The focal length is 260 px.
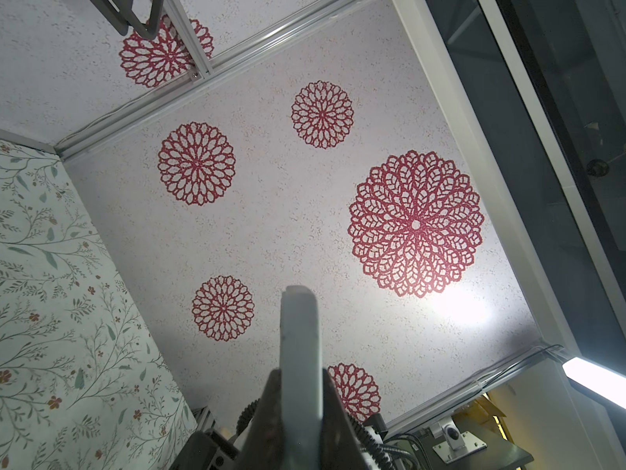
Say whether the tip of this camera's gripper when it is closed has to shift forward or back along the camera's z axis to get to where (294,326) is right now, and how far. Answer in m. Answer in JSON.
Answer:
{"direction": "back", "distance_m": 0.021}

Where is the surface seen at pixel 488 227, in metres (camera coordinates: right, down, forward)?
(0.491, -0.020, 0.770)

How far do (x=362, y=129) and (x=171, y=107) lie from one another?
1.669 ft

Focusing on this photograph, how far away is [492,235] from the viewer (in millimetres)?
772

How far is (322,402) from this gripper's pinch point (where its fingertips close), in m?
0.020

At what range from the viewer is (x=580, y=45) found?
6.243ft

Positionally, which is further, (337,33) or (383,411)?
(383,411)

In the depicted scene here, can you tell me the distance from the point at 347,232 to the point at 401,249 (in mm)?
158

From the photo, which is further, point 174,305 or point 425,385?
point 425,385

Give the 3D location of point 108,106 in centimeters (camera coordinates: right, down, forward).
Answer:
(-50.1, -29.4, 61.5)

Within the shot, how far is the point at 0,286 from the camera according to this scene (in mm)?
366

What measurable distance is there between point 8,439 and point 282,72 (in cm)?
80.9

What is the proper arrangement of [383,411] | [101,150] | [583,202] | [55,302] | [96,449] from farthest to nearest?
[583,202], [383,411], [101,150], [55,302], [96,449]

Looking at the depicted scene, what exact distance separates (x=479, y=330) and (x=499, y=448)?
0.832 ft

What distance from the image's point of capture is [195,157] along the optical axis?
27.22 inches

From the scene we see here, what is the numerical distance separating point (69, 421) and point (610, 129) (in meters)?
3.118

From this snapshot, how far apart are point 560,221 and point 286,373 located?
2.902 meters

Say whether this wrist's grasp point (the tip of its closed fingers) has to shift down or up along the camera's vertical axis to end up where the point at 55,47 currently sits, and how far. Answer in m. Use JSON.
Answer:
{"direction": "up", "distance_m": 0.358}

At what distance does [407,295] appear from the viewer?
2.487 ft

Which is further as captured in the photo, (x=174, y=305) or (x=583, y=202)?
(x=583, y=202)

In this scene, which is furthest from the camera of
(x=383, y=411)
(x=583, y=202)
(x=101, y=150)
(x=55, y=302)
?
(x=583, y=202)

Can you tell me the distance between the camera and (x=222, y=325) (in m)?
0.719

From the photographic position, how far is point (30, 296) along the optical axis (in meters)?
0.401

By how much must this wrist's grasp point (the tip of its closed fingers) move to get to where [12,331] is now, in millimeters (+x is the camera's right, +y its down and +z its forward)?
(-428, 81, 262)

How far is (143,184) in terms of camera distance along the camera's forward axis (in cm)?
68.3

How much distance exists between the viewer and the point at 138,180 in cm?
68.1

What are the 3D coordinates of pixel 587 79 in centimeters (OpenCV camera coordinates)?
(193.3, -102.8, 197.4)
